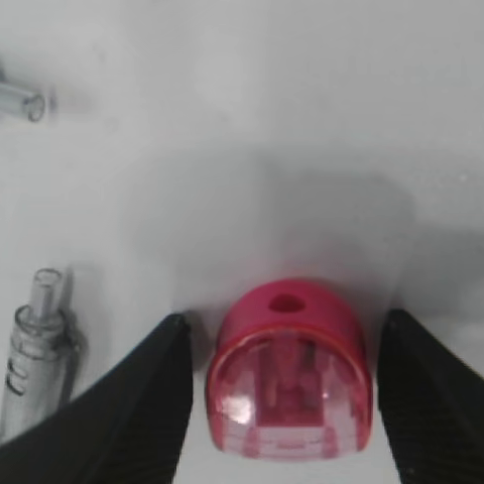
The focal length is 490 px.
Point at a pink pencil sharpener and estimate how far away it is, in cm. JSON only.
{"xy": [289, 383], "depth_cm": 10.7}
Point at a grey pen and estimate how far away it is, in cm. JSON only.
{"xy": [42, 353], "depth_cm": 11.7}
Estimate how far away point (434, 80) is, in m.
0.097
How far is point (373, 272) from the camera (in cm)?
11.4
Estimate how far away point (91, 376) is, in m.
0.130
